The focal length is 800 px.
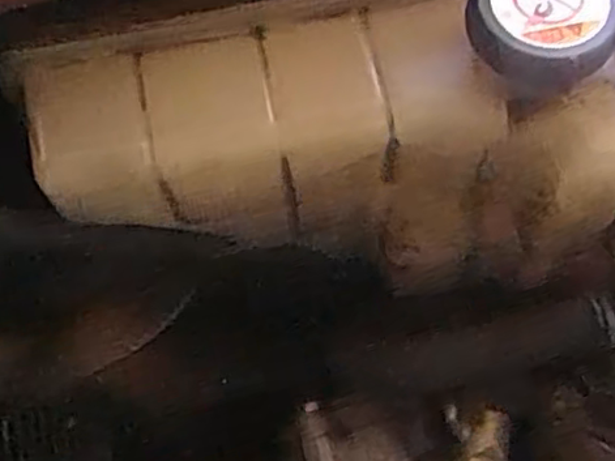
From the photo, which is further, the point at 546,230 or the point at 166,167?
the point at 546,230

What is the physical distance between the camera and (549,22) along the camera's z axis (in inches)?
9.56

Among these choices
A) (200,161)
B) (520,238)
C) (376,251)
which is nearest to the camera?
(200,161)

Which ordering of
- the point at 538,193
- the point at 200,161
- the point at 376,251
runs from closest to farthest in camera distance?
the point at 200,161, the point at 538,193, the point at 376,251

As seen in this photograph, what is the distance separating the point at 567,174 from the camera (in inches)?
10.88

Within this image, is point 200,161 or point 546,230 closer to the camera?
point 200,161

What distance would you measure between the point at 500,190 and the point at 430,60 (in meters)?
0.057

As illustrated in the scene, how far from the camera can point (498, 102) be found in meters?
0.268

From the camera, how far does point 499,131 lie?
27.4 cm

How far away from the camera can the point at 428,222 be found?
32.6 centimetres

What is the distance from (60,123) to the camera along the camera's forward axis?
0.271 meters

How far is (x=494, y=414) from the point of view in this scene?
0.363 m

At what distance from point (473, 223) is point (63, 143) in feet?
0.516

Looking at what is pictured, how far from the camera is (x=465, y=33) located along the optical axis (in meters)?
0.263

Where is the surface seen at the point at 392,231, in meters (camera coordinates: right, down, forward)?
(0.036, 0.001, 0.338)

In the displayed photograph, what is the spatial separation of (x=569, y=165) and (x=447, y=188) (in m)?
0.050

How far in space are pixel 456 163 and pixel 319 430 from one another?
0.166 metres

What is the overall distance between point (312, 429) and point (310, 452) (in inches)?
0.45

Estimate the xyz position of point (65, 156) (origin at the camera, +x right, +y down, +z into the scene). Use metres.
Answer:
(-0.079, -0.024, 0.268)

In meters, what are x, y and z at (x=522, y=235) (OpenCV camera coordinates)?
(0.087, 0.002, 0.317)

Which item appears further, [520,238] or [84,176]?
[520,238]

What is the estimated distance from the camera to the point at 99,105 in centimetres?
27.1

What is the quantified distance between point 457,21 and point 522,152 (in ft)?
0.167
